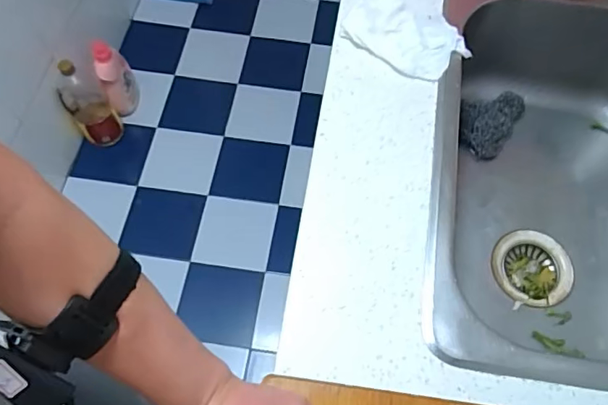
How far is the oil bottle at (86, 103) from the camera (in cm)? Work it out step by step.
Endpoints: (58, 63), (114, 145)
True size ≈ 27.6 cm
Apparent size = √((114 − 58)² + (145 − 63)²) = 99 px
Focal length ≈ 520 px
Depth = focal length × true size / apparent size = 520 × 27.6 / 99 = 145.0 cm
